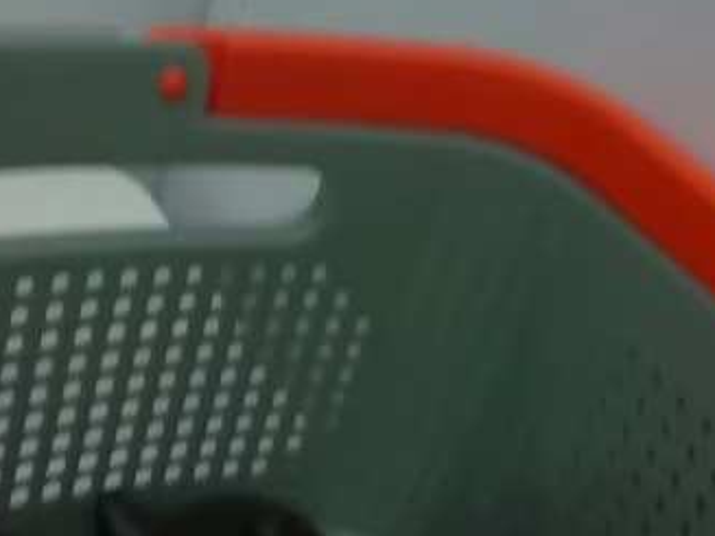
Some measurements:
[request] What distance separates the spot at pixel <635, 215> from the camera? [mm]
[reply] approximately 384 millimeters
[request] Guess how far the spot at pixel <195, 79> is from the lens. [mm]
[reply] approximately 347 millimeters
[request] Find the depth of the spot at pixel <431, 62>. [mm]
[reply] approximately 384 millimeters
